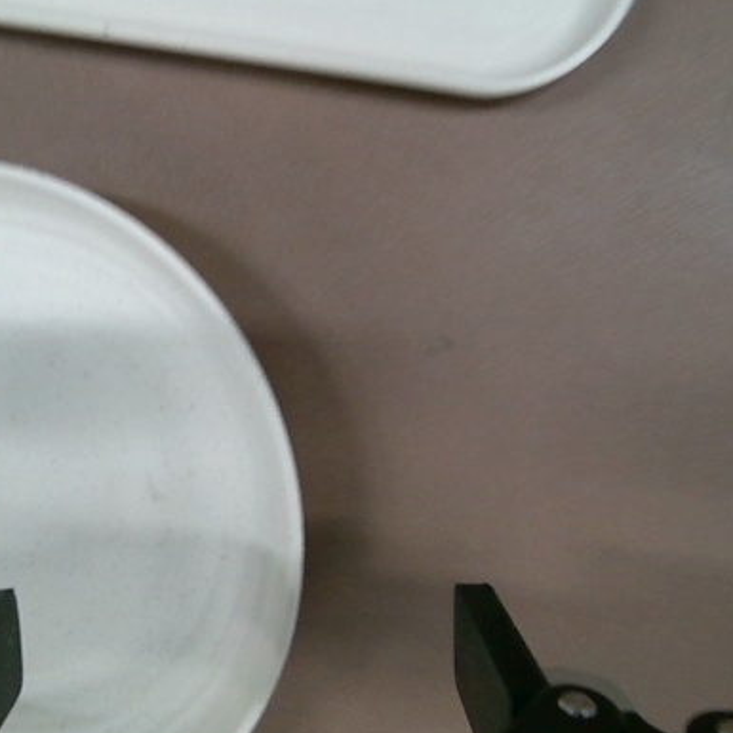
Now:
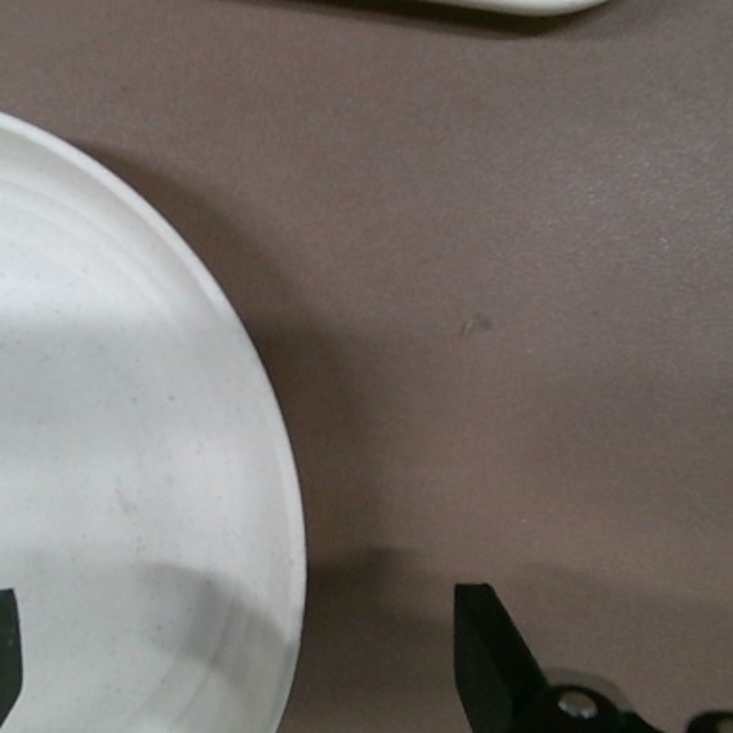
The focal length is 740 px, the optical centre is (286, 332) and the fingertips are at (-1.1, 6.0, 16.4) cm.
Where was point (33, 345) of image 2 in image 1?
[76, 363]
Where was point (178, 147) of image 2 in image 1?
[194, 199]
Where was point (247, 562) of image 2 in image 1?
[255, 540]
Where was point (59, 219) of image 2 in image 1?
[98, 261]
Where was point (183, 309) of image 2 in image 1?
[201, 333]
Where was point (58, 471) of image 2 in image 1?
[98, 467]
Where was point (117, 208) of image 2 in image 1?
[144, 253]
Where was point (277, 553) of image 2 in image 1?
[279, 532]
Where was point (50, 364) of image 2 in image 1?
[91, 378]
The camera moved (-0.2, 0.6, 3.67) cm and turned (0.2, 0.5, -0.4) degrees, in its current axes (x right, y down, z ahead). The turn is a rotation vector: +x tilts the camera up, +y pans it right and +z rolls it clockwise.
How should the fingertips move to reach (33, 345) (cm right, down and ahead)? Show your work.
In image 1: (76, 363)
Lens distortion: small
Without the rotation = (76, 363) rotated by (-0.2, -0.5, 0.4) degrees = (69, 364)
Parallax in x = 69 - 33 = 36 px
Pixels from centre = 69 - 286 = -217 px
Depth = (focal length * move right - pixels from centre * move ahead) / parallax = (740 * (-0.2) - (-217) * 3.67) / 36 = (-148 - (-796.39)) / 36 = 648.39 / 36 = 18.0 cm
Right of the camera = (x - centre x) * depth / focal length = (33 - 286) * 18.0 / 740 = -6.2 cm
Down from the camera = (y - centre y) * depth / focal length = (345 - 332) * 18.0 / 740 = 0.3 cm
Offset = (right, down, depth) - fingertips = (-6.2, 0.3, 18.0) - (-1.1, 6.0, 16.4) = (-5.1, -5.7, 1.6) cm
Between the fingers? no
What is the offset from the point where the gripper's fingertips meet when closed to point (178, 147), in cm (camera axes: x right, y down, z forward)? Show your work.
In image 1: (194, 199)
Lens distortion: small
Without the rotation = (194, 199) rotated by (-0.2, -0.5, 0.4) degrees = (188, 201)
Parallax in y = 201 - 147 = 54 px
Pixels from centre = 201 - 332 = -131 px
Depth = (focal length * move down - pixels from centre * move ahead) / parallax = (740 * 0.6 - (-131) * 3.67) / 54 = (444 - (-480.77)) / 54 = 924.77 / 54 = 17.1 cm
Right of the camera = (x - centre x) * depth / focal length = (178 - 286) * 17.1 / 740 = -2.5 cm
Down from the camera = (y - centre y) * depth / focal length = (147 - 332) * 17.1 / 740 = -4.3 cm
Offset = (right, down, depth) - fingertips = (-2.5, -4.3, 17.1) - (-1.1, 6.0, 16.4) = (-1.4, -10.3, 0.7) cm
Between the fingers? no
